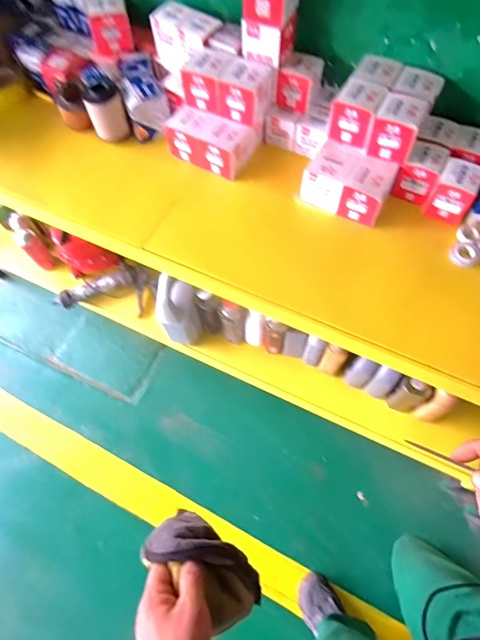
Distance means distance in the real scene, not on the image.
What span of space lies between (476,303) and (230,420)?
862mm

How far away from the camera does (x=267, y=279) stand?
853mm

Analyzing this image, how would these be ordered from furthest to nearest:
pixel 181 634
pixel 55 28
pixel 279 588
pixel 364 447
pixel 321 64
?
pixel 364 447, pixel 279 588, pixel 55 28, pixel 321 64, pixel 181 634

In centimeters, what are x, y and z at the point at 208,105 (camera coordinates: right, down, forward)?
(-6.5, -44.6, 82.4)

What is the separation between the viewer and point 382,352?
700 millimetres

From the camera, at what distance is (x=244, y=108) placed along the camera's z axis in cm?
79.2

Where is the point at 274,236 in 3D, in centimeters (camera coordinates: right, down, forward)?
(7.2, -17.6, 83.7)

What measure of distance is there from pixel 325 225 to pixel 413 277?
204 mm

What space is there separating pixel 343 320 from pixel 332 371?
0.355 metres

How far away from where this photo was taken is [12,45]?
930 millimetres

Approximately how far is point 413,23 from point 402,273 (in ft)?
1.463

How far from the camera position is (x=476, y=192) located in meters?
0.737

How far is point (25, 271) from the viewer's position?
135.8 centimetres

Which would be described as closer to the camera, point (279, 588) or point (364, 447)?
point (279, 588)

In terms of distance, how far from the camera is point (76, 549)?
121.3 centimetres

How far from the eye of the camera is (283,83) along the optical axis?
805 millimetres

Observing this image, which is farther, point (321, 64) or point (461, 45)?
point (321, 64)

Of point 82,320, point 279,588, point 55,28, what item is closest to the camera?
point 55,28

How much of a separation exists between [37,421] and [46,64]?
106.3cm

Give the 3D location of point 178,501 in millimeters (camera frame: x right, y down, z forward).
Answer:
(-192, 569, 1244)

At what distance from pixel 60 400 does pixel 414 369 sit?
1200 millimetres

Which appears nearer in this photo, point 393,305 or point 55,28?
point 393,305

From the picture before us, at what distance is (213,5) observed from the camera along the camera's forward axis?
0.847 meters
